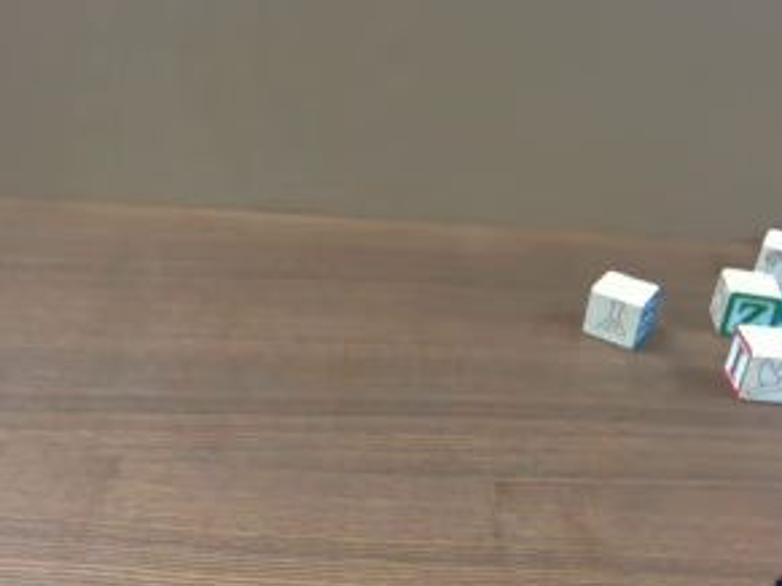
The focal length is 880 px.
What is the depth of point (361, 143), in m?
0.612
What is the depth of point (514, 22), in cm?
56.9
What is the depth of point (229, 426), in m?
0.408
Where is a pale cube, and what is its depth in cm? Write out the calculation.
Location: (769, 361)
Opposite edges: (768, 326), (768, 401)
Apparent size = 401 - 326 = 75 px
Real size ≈ 3.9 cm
Depth = focal length * real size / apparent size = 880 * 3.9 / 75 = 45.8 cm
